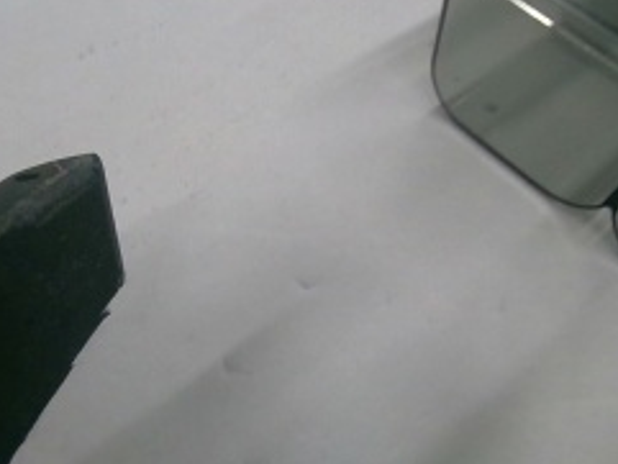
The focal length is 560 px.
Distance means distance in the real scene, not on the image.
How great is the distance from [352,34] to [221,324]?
10.1 centimetres

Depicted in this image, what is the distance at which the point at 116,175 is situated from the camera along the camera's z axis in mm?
142

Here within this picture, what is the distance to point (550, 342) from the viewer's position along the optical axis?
0.394 ft

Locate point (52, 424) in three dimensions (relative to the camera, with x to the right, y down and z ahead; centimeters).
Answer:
(-4.8, 3.7, 11.3)

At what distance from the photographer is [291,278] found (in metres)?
0.128

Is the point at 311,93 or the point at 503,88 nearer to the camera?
the point at 503,88

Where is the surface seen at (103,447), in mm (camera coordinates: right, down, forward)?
(-38, 40, 110)

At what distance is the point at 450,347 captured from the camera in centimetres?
12.0

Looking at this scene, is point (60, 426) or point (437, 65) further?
point (437, 65)

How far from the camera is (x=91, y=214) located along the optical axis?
7.2 centimetres

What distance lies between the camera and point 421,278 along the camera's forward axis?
12.8 centimetres

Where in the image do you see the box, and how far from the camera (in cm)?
(578, 65), 11.1 cm

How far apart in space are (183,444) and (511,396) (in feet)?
0.218

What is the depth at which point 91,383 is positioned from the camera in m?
0.116

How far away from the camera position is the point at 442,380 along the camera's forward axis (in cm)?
11.6

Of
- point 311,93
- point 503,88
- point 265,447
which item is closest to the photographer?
point 265,447

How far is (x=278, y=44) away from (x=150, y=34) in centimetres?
3.8
